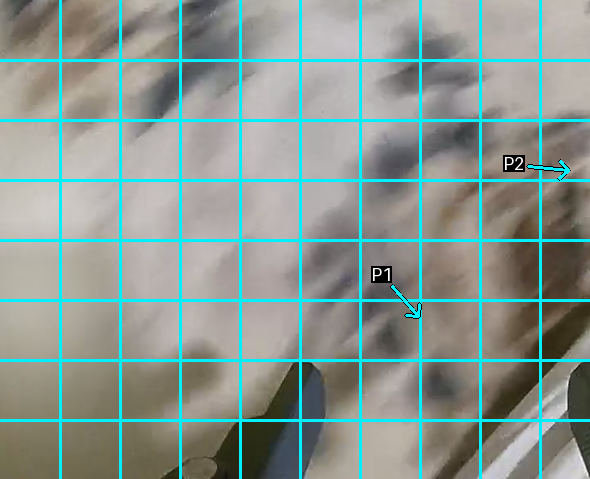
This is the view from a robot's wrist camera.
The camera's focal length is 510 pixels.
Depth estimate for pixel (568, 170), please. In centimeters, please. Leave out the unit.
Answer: 27.0
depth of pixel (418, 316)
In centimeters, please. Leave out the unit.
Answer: 25.1
